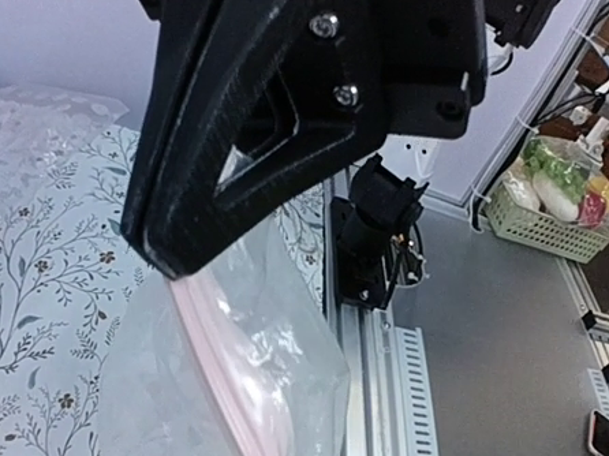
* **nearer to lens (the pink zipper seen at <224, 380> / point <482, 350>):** The pink zipper seen at <224, 380>
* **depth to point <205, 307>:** 9.1 cm
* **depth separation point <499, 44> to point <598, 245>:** 40.4 cm
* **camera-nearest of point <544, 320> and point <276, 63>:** Point <276, 63>
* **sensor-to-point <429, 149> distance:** 49.5 cm
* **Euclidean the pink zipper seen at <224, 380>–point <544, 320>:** 72.8 cm
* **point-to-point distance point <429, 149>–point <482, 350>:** 28.2 cm
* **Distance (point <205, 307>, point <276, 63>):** 5.2 cm
